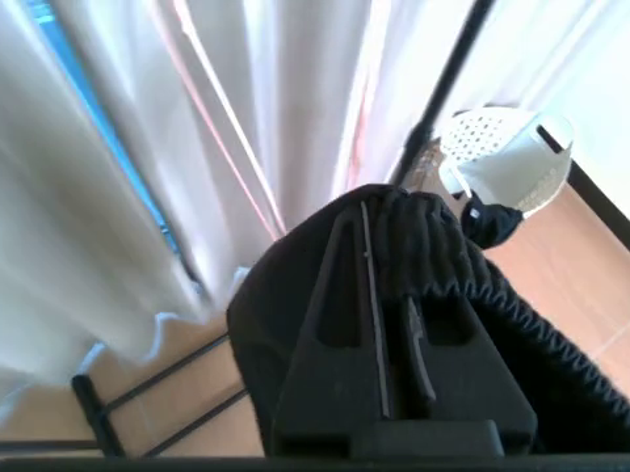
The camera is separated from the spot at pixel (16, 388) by 1169 mm.
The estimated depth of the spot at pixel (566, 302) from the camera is 1424 mm.
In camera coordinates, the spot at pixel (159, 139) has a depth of 626 mm.
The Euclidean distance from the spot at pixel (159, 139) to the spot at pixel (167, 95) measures 65 mm.
